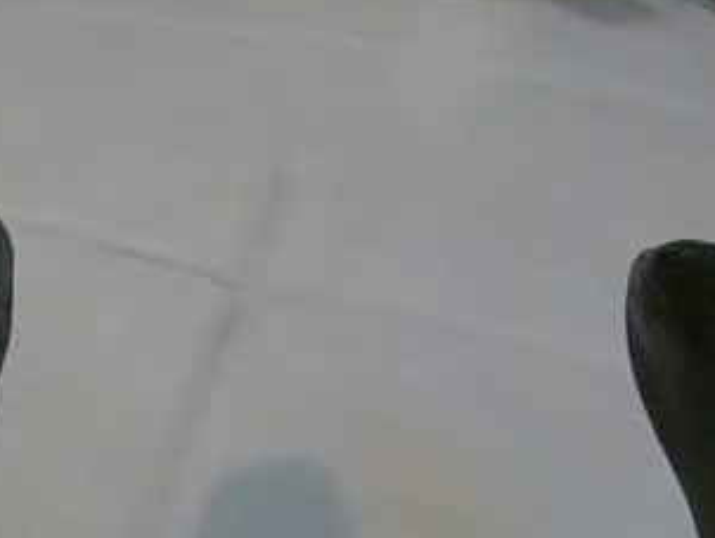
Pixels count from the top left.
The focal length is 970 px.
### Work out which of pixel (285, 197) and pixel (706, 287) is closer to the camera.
The closer one is pixel (706, 287).

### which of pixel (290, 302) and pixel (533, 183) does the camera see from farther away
pixel (533, 183)

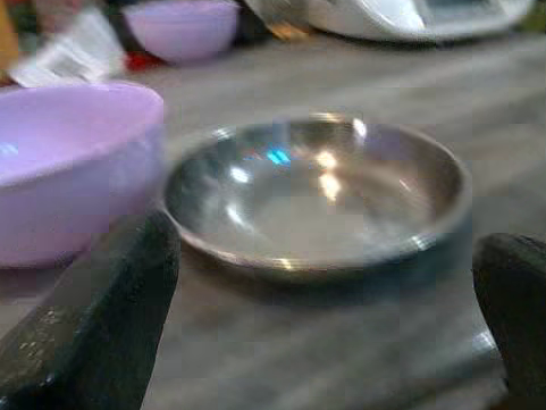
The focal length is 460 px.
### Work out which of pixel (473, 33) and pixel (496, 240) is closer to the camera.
The closer one is pixel (496, 240).

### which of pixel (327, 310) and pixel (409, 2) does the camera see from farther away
pixel (409, 2)

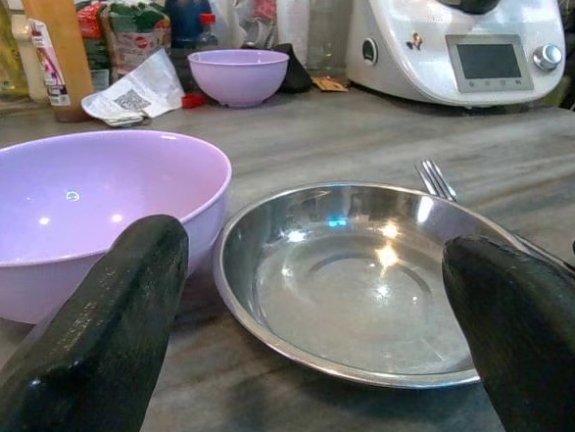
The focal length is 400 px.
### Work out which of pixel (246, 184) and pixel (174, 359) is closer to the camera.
The closer one is pixel (174, 359).

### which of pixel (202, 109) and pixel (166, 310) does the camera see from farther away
pixel (202, 109)

